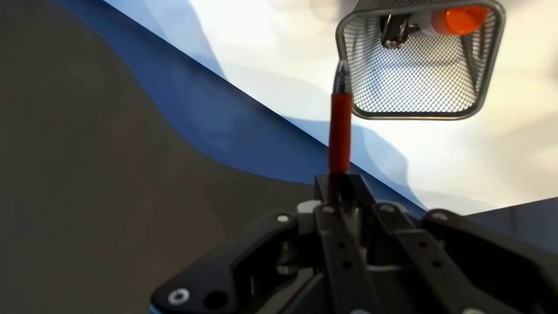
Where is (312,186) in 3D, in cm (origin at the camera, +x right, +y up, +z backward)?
(3.5, -3.1, -35.7)

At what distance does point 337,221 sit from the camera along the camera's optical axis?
0.118m

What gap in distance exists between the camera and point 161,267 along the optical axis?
295 millimetres

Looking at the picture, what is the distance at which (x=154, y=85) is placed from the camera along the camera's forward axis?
0.412m

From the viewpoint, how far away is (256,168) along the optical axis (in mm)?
444

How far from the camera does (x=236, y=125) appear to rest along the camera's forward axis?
0.448 metres

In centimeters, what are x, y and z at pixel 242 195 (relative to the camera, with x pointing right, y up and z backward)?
(-4.2, -4.1, -35.3)

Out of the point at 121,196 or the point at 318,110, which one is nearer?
the point at 121,196

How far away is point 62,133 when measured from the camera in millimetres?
268

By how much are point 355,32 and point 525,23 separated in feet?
0.530

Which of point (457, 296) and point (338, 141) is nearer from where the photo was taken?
point (457, 296)

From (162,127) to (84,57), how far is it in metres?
0.089

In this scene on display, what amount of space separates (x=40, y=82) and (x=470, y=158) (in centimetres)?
49.2

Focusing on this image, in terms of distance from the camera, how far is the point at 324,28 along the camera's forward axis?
343 millimetres

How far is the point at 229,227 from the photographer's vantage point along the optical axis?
336 millimetres

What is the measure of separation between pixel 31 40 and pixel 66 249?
176mm

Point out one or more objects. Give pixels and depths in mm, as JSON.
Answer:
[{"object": "red pen", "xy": [340, 131], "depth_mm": 158}]

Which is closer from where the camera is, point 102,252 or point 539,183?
point 102,252
